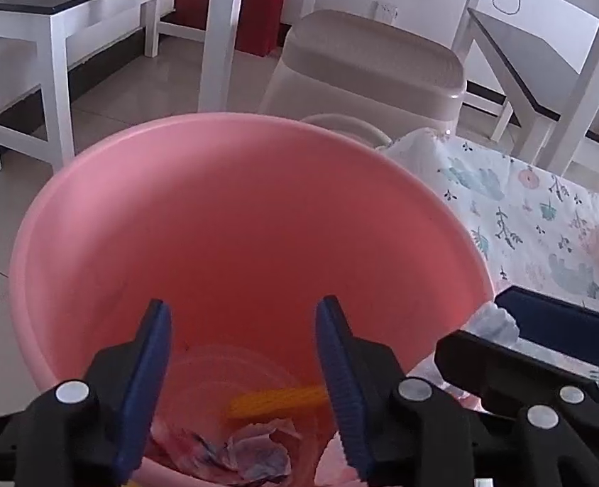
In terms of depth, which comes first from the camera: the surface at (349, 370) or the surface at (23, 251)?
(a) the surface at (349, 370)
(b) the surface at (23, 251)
a

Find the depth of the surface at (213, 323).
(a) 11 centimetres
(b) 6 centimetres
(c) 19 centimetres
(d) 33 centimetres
d

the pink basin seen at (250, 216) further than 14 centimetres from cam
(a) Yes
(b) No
a

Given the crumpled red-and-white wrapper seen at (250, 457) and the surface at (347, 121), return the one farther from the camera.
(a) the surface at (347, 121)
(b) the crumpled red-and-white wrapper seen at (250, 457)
a

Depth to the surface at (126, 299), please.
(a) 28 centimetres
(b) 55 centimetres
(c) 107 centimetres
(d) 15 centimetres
a

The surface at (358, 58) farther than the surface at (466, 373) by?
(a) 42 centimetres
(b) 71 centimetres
a

